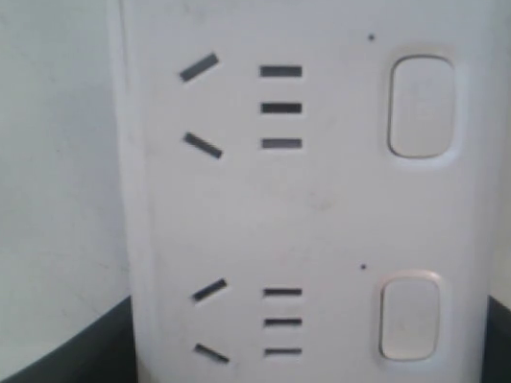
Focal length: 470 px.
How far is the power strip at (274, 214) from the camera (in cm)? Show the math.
True span ≈ 5.7 cm
Endpoints: (125, 214), (496, 214)
Apparent span = 496 − 125 = 371 px
Distance from the camera = focal length × true span ÷ apparent span = 470 × 5.7 ÷ 371 = 7.2 cm
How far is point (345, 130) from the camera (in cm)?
6.9
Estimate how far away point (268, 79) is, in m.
0.068
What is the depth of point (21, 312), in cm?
11.3
